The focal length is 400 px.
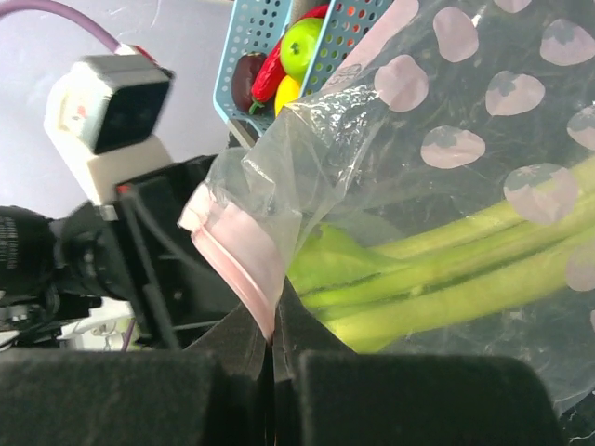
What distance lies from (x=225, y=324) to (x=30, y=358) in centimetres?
6.2

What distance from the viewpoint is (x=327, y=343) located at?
0.276 feet

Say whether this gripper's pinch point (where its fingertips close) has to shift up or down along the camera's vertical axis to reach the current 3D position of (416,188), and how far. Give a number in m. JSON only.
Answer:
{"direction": "up", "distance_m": 0.039}

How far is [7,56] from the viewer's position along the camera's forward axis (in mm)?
559

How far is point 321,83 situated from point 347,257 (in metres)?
0.303

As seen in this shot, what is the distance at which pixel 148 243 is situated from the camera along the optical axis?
193mm

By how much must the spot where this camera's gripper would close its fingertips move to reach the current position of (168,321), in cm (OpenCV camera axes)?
(-5.6, 3.0, 5.2)

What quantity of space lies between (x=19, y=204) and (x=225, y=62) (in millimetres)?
442

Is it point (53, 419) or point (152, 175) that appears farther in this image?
point (152, 175)

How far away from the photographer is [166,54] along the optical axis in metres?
0.674

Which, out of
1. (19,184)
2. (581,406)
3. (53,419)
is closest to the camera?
(53,419)

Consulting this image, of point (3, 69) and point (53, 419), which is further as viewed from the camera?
point (3, 69)

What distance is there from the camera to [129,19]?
0.617 metres

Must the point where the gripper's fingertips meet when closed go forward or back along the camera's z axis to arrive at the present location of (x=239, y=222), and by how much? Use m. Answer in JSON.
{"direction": "back", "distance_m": 0.026}

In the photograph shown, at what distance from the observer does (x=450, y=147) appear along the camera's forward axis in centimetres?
23.2

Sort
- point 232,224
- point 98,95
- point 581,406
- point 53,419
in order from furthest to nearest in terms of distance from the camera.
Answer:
point 581,406
point 98,95
point 232,224
point 53,419

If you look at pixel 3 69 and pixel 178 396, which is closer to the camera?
pixel 178 396

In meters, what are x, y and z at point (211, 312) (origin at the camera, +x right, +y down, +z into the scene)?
(-0.045, 0.047, 0.207)

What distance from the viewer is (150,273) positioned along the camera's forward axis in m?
0.196

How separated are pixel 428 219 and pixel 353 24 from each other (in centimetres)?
28.5

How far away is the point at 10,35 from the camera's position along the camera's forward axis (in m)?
0.548

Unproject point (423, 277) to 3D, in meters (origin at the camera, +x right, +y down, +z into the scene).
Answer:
(0.063, 0.028, 0.207)

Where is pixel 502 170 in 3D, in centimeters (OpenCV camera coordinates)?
(11.6, -3.0, 23.4)

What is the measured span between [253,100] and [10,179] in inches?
17.33

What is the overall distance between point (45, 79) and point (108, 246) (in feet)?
1.790

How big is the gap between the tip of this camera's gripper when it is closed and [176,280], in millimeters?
77

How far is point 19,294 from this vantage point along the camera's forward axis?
0.224 metres
